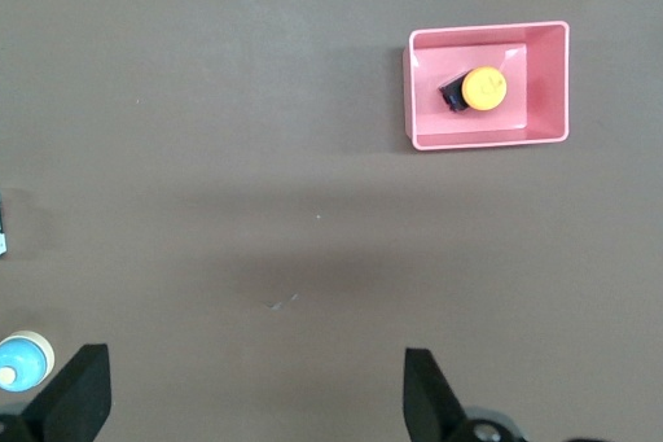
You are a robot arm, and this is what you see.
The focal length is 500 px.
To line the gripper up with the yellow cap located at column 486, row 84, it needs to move 18 centimeters right.
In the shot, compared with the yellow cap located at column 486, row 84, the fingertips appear lower.
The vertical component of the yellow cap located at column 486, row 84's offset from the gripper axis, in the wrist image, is 11 centimeters up.
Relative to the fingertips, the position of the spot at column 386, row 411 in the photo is lower.
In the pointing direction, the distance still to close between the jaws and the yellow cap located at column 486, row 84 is 29 centimeters.
